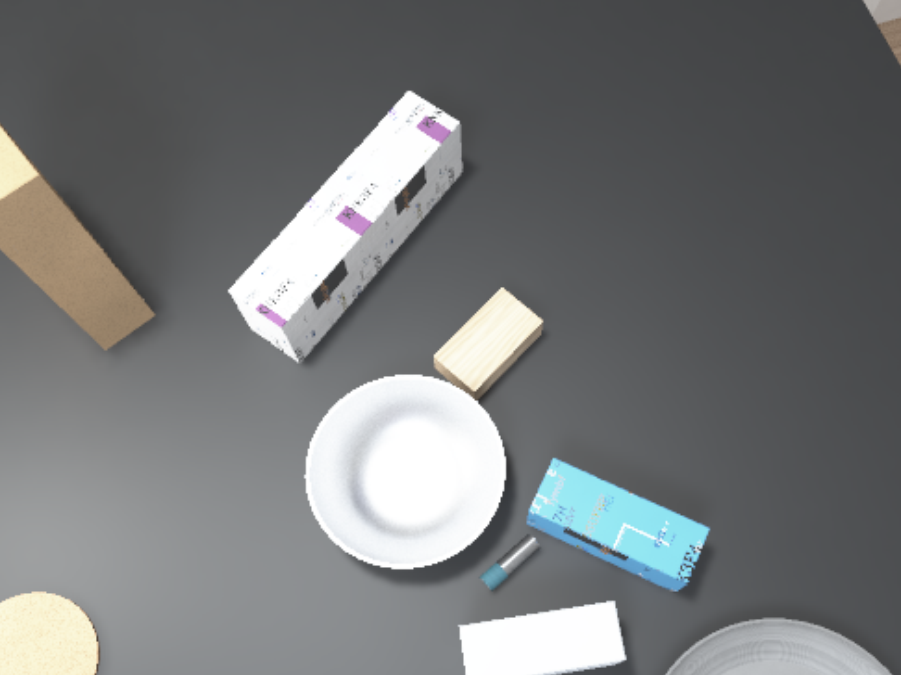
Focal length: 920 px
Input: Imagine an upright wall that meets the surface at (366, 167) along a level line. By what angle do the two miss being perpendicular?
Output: about 0°
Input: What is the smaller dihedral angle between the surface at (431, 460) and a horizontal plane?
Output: about 1°
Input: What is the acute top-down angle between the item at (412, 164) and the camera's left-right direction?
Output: about 53°
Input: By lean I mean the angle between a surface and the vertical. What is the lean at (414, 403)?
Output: about 39°
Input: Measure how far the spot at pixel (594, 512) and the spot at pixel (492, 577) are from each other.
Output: about 92 millimeters
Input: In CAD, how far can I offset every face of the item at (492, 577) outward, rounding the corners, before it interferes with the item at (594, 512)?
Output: about 8 millimeters
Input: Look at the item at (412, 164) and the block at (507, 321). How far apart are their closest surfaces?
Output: about 92 millimeters
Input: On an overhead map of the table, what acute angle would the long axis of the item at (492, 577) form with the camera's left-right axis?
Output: about 40°
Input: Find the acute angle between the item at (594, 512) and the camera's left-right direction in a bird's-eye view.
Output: about 26°
